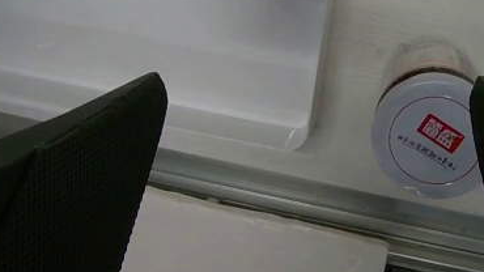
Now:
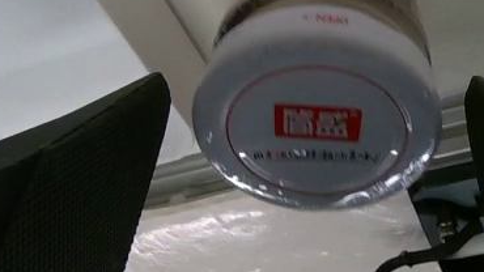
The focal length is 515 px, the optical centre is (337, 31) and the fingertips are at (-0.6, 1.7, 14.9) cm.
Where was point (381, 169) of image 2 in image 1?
[451, 178]
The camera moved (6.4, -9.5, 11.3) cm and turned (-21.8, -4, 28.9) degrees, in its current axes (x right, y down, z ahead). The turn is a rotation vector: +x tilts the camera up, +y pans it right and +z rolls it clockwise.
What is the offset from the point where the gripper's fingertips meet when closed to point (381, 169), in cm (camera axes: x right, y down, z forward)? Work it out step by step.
Same point in image 1: (451, 178)
Lens distortion: small
Without the rotation = (451, 178) rotated by (21.8, 4, -28.9) degrees = (495, -96)
Disparity in y = -96 − 169 = -265 px
Pixels from centre = -96 − 31 = -127 px
Depth = (focal length × move down − pixels from centre × move ahead) ÷ disparity = (515 × (-9.5) − (-127) × 11.3) ÷ (-265) = (-4892.5 − (-1435.1)) ÷ (-265) = -3457.4 ÷ (-265) = 13.0 cm
Right of the camera = (x − centre x) × depth ÷ focal length = (381 − 337) × 13.0 ÷ 515 = 1.1 cm
Down from the camera = (y − centre y) × depth ÷ focal length = (169 − 31) × 13.0 ÷ 515 = 3.5 cm
Offset = (right, down, depth) − fingertips = (1.1, 3.5, 13.0) − (-0.6, 1.7, 14.9) = (1.7, 1.8, -1.9) cm
Would the fingertips close on that exact spot? maybe
